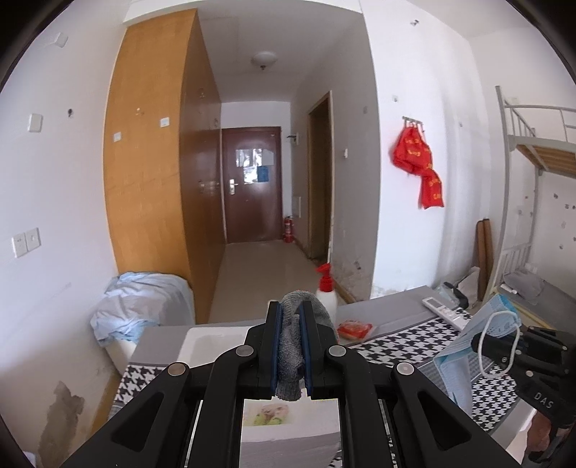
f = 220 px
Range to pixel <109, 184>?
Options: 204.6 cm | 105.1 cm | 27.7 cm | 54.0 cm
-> 105.1 cm
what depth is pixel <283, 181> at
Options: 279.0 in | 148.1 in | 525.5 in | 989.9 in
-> 148.1 in
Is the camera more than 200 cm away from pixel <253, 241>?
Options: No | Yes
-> Yes
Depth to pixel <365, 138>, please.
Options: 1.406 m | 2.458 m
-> 1.406 m
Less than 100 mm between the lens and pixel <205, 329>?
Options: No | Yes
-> No
